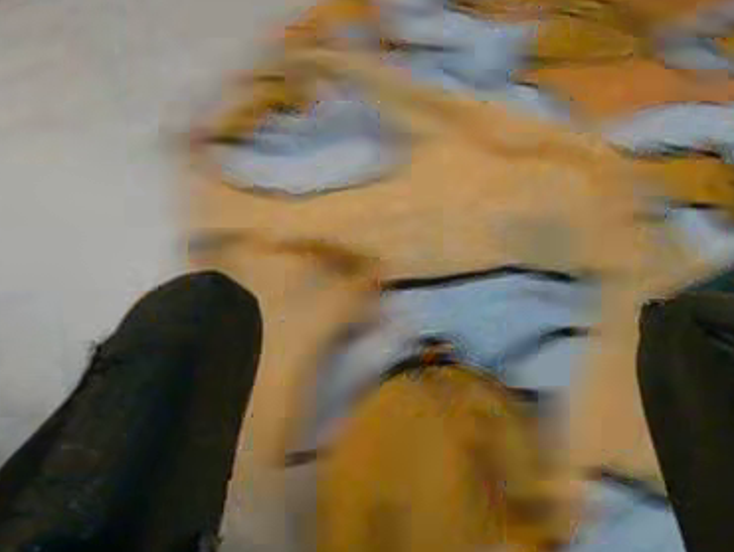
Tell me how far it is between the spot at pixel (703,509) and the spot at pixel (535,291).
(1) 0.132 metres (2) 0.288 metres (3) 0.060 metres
2
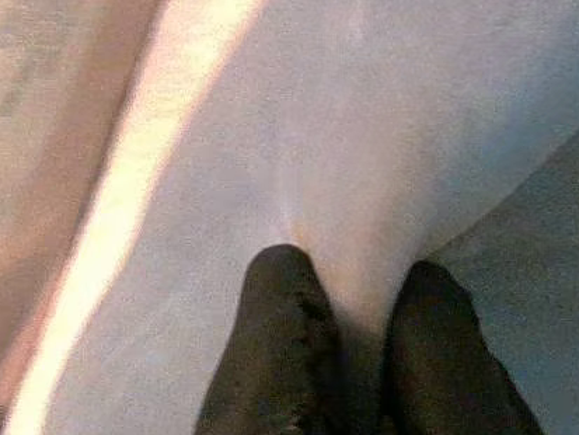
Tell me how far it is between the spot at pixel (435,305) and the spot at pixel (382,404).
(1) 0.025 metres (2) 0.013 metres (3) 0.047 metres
2
